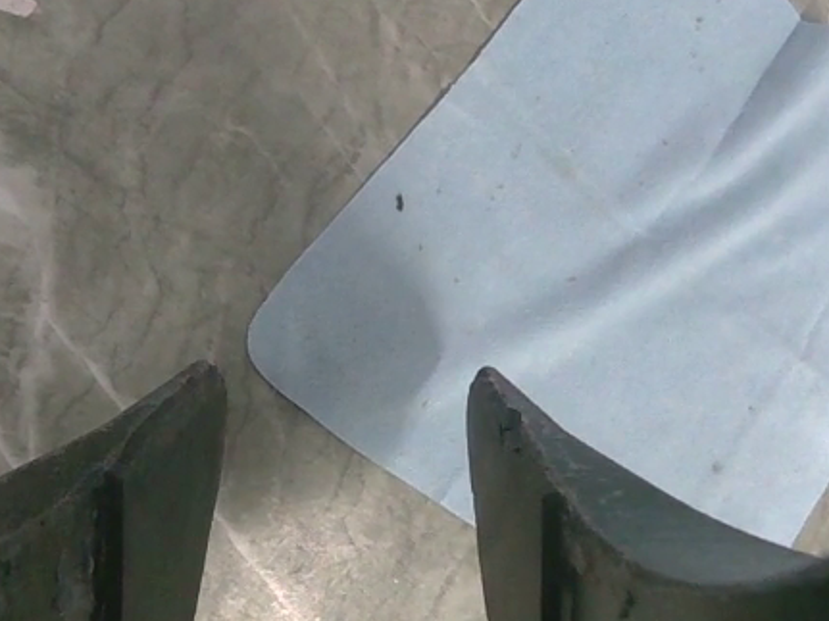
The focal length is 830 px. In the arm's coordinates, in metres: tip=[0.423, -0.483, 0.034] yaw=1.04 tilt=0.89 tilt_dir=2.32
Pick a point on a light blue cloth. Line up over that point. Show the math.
Light blue cloth: at (658, 227)
Going straight down, the gripper lands at: (325, 368)
Offset right in the image ≈ 0.073 m
Offset up in the image ≈ 0.028 m
Image right, in the arm's axes = (cos(yaw), sin(yaw)) = (cos(1.04), sin(1.04)) = (0.506, 0.862)
Image up, in the arm's axes = (-sin(yaw), cos(yaw)) = (-0.862, 0.506)
Move = offset right × image right + offset up × image up = 0.073 × (0.506, 0.862) + 0.028 × (-0.862, 0.506) = (0.013, 0.077) m
Goal = tip + move = (0.423, -0.483) + (0.013, 0.077) = (0.436, -0.406) m
Distance to move = √(0.013² + 0.077²) = 0.078 m
Lined up already (within 0.02 m)? 0.078 ≥ 0.02, so no
